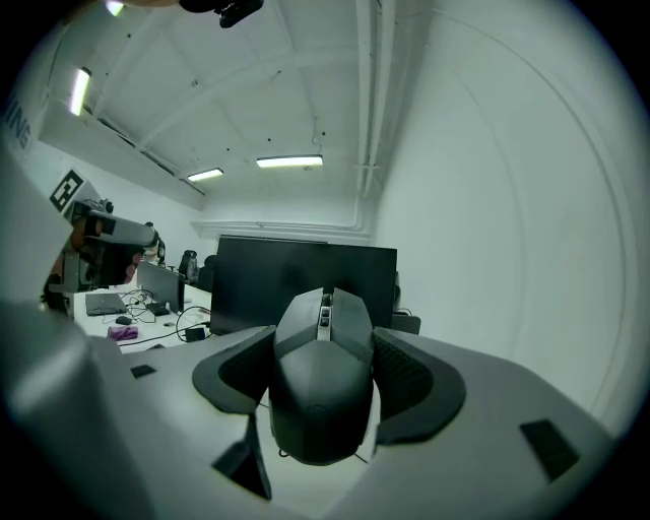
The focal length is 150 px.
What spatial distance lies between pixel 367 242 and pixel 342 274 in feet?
10.708

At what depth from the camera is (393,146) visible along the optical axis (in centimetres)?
188.3

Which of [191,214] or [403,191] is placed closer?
[403,191]

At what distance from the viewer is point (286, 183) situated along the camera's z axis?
146.10 inches

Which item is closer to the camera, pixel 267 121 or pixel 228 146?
pixel 267 121

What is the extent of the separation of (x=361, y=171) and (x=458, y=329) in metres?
2.561

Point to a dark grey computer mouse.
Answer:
(322, 381)

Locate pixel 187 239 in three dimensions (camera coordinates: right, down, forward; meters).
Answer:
(-4.437, -0.584, 3.980)

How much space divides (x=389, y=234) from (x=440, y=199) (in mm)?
1365

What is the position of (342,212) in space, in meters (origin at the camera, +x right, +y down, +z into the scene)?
(0.415, -1.028, 3.456)

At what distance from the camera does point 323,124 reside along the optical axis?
2.054 metres

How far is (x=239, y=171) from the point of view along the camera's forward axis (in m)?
3.411

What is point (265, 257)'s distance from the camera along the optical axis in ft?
1.540

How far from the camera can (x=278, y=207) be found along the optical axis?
12.302ft

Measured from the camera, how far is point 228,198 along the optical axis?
4.124m

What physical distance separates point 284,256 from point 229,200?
16.138ft

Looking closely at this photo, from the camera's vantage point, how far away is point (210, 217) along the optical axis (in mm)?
4265
